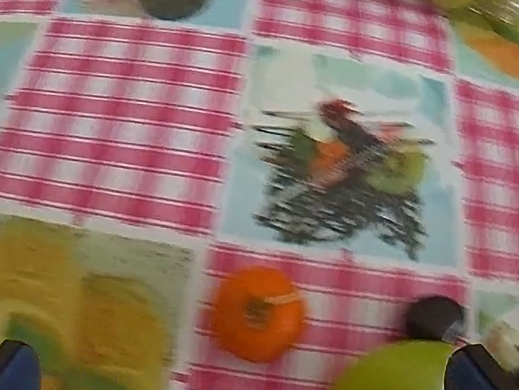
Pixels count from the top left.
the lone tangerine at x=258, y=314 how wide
1.4 in
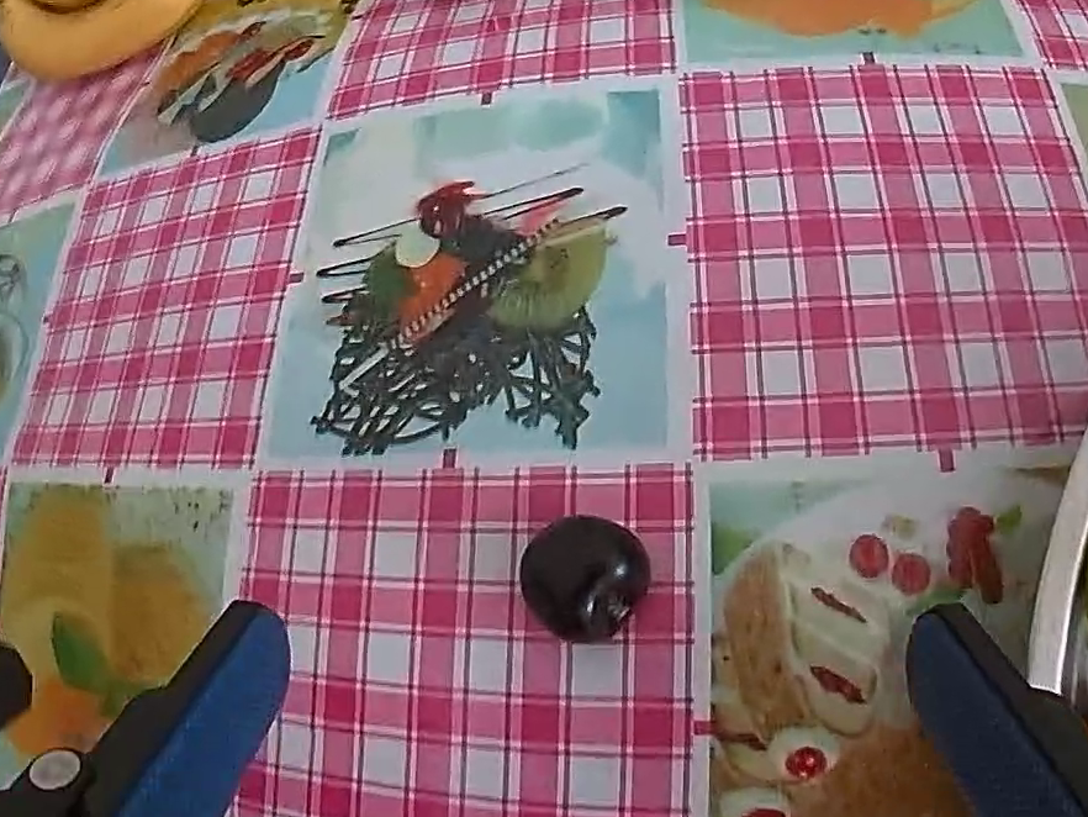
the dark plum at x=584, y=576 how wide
1.0 in
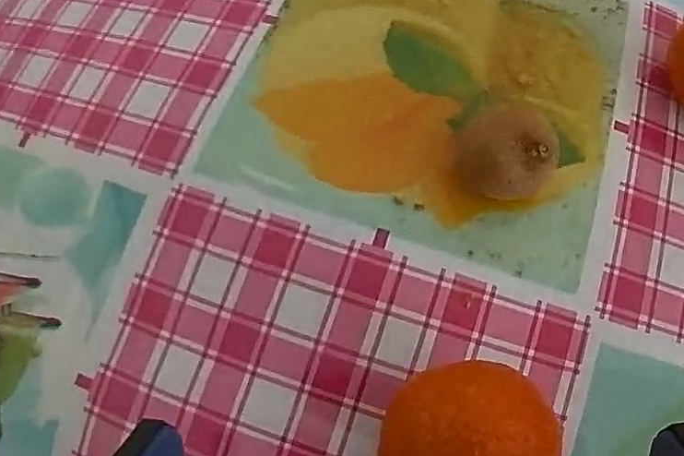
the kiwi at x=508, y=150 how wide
1.1 in
